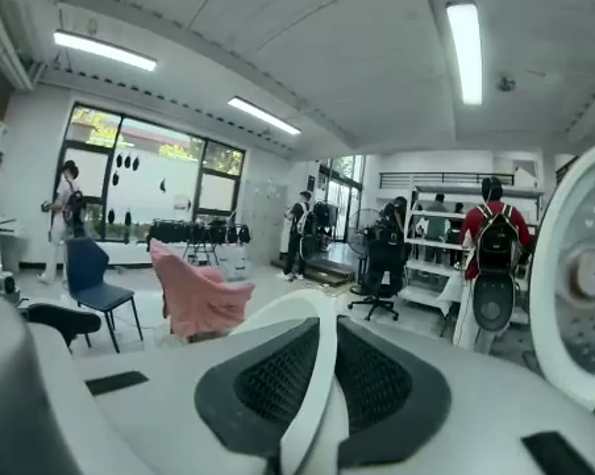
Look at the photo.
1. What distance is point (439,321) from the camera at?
The depth is 6.9 ft.
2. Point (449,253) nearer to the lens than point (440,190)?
No
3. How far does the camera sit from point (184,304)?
4.3 ft.
